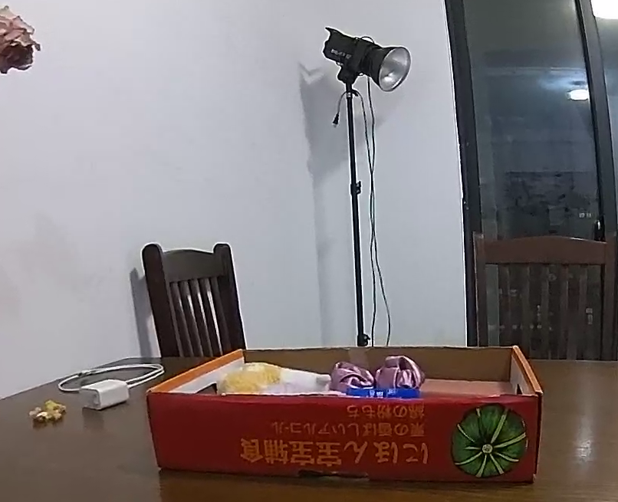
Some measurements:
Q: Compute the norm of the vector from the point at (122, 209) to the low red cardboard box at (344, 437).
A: 36.3 in
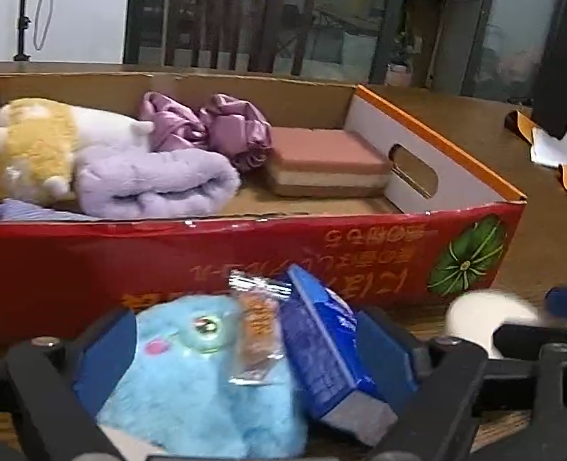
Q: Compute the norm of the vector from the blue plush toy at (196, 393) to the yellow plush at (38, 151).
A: 7.4 in
